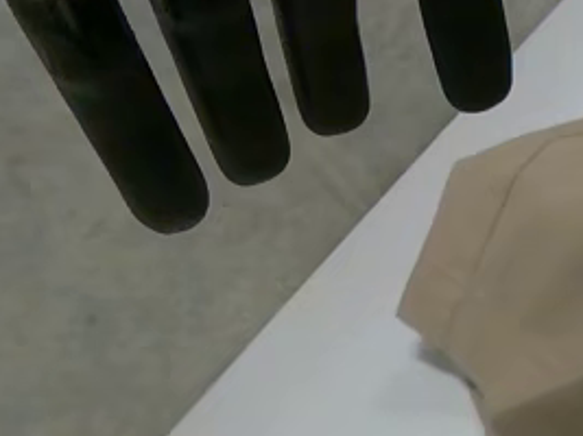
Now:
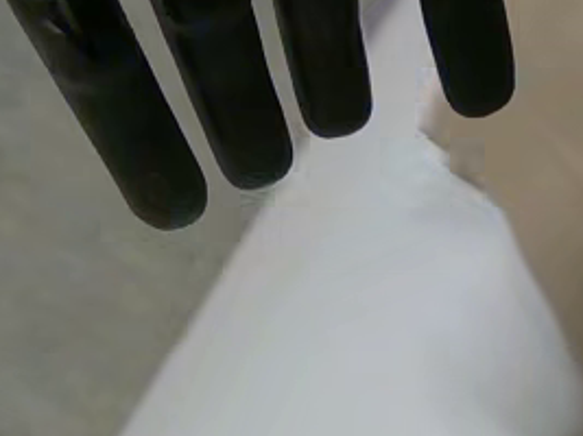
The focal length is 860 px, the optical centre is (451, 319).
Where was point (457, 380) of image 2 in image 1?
out of view
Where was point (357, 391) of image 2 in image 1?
out of view
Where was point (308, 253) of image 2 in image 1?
out of view
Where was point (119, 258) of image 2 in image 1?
out of view
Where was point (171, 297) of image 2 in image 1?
out of view
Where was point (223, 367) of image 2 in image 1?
out of view
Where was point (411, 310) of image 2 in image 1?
out of view
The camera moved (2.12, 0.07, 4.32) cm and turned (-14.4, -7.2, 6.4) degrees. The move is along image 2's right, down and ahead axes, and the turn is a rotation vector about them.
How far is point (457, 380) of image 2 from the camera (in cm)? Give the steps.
Same point in image 1: out of view, so can't triangulate
Depth by eye: about 30.3 cm
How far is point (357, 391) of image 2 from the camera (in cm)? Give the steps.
Same point in image 1: out of view, so can't triangulate
Depth by eye: about 36.2 cm
